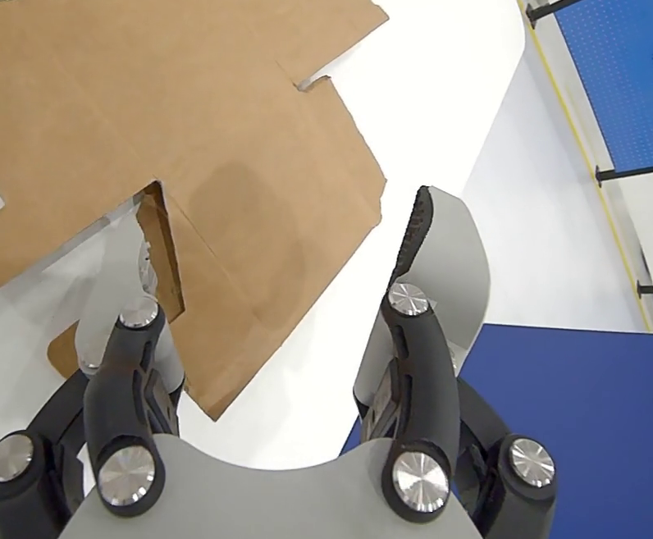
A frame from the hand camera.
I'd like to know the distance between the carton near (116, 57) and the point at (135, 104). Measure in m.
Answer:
0.019
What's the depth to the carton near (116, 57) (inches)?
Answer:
5.4
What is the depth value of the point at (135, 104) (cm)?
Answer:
14.3
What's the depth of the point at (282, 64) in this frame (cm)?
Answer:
19.4
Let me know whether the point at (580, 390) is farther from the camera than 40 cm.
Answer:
Yep
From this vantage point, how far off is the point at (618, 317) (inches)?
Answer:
131.1
